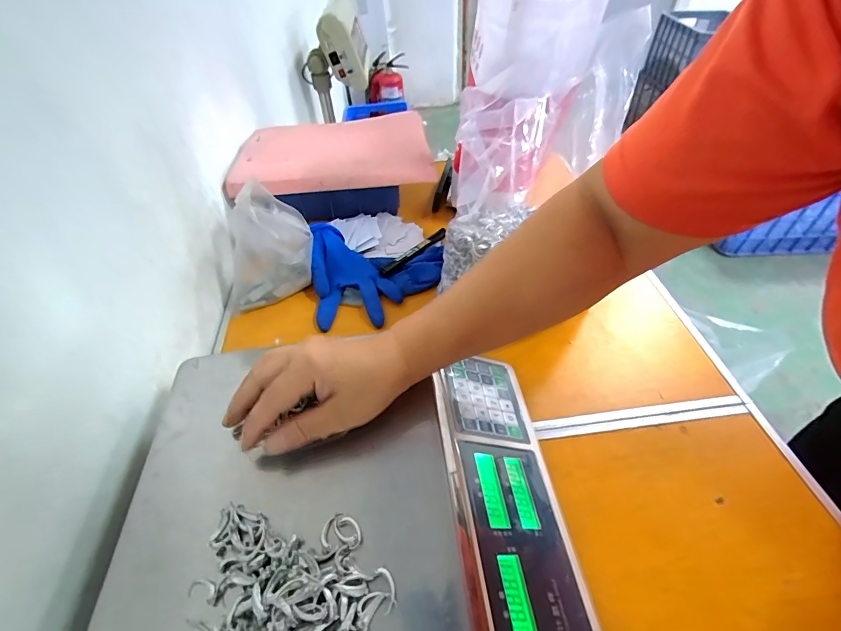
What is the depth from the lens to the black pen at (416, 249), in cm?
60.2
